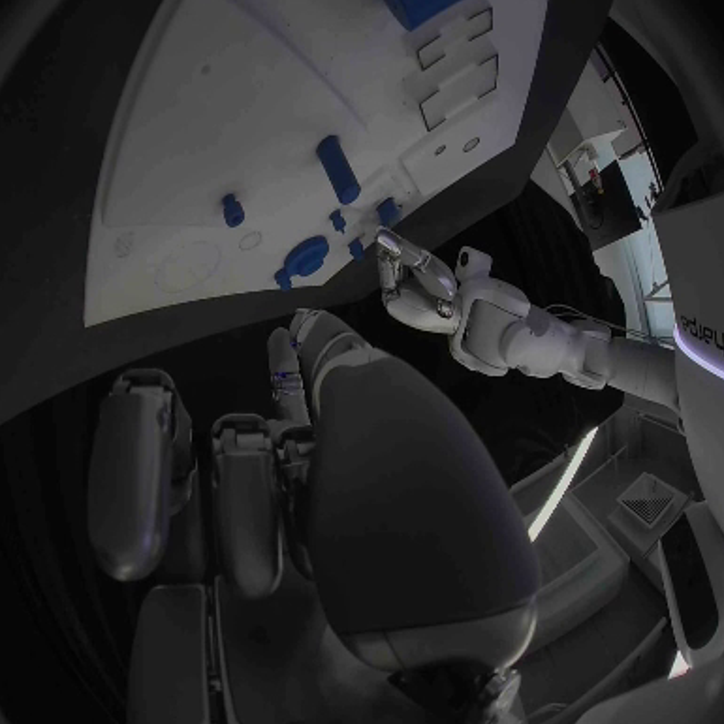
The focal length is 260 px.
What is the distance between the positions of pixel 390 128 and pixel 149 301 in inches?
9.91

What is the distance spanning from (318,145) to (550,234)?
148.7 cm

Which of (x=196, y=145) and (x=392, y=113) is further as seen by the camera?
(x=392, y=113)

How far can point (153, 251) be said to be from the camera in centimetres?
14.4

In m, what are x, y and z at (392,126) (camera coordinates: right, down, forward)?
(0.028, -0.160, 0.183)

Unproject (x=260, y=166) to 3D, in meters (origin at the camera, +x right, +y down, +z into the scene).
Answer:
(-0.062, -0.101, 0.136)

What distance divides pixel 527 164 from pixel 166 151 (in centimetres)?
57.7

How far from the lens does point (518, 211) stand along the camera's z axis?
1112 millimetres

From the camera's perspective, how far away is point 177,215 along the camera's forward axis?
0.400ft

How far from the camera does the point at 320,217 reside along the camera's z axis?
10.43 inches

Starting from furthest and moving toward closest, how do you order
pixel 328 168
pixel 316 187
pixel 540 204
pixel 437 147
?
pixel 540 204 → pixel 437 147 → pixel 316 187 → pixel 328 168

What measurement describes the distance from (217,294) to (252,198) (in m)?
0.150

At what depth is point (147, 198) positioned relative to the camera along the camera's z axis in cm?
9.5

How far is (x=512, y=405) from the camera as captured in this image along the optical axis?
1.091m

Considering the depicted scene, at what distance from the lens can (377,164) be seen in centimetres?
22.8

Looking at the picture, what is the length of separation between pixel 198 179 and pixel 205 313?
0.719 feet

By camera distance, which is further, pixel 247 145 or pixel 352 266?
pixel 352 266

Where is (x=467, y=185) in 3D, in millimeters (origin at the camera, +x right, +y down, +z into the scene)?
(184, -248, 387)

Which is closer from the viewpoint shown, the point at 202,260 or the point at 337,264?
the point at 202,260

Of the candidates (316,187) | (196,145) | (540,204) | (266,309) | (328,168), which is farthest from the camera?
(540,204)

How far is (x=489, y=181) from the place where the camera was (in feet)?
1.360

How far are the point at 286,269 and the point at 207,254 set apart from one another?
0.124 metres

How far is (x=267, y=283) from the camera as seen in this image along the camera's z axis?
0.336m
